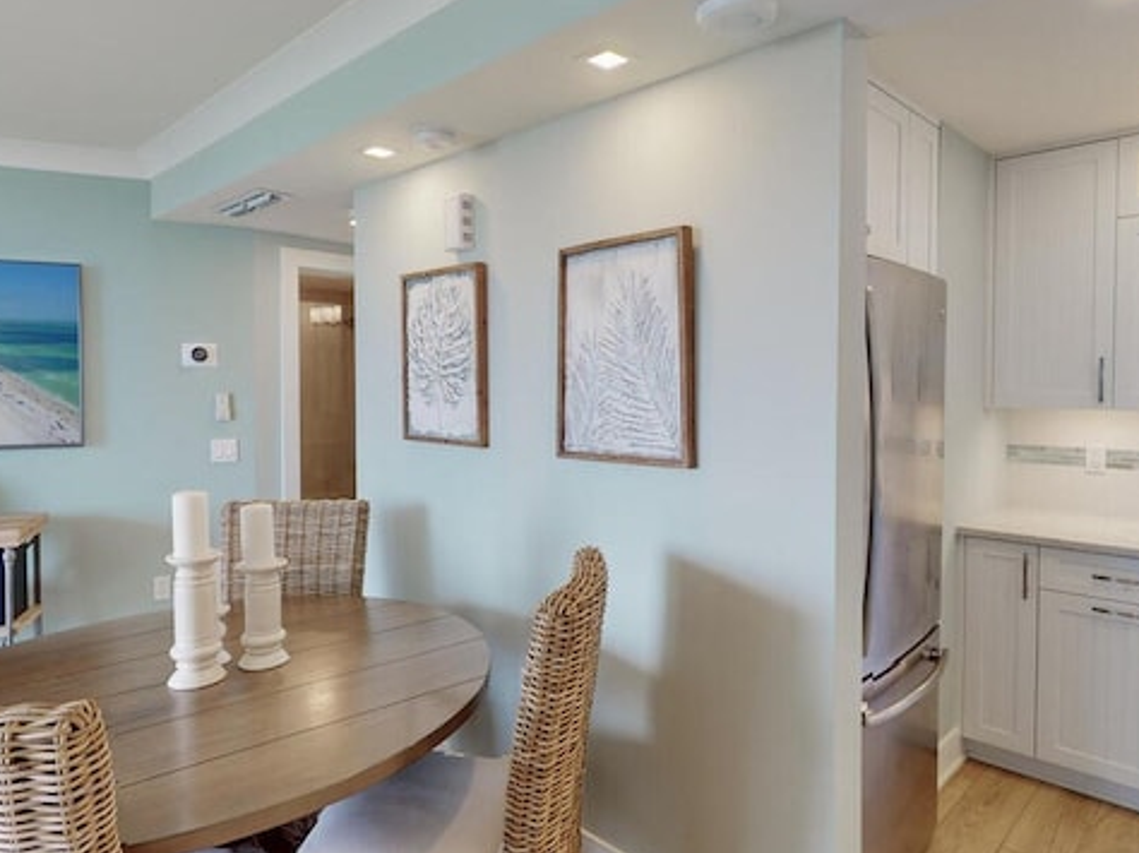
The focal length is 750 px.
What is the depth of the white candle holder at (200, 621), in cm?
169.0
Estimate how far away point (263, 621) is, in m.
1.85
